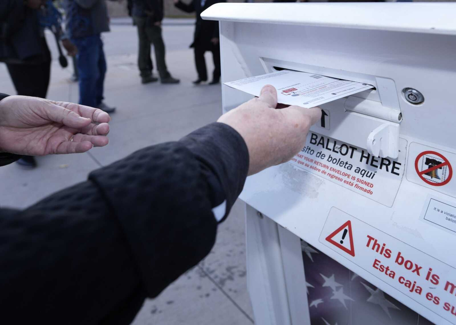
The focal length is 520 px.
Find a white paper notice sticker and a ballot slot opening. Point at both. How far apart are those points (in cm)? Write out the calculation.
White paper notice sticker: pixel (353, 167), depth ~ 95.3 cm
Ballot slot opening: pixel (356, 109), depth ~ 91.1 cm
Difference in the image plane ~ 10.0 cm
Depth difference = 95.3 - 91.1 = 4.2 cm
Total distance = sqrt(difference in the image plane**2 + depth difference**2) = sqrt(10.0**2 + 4.2**2) = 10.8 cm
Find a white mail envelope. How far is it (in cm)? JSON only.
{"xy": [300, 88], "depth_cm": 88.5}
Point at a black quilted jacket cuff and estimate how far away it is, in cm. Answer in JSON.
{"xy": [221, 160], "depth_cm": 70.7}
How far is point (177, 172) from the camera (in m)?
0.669
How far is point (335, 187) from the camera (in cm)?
96.6
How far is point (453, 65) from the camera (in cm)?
74.8
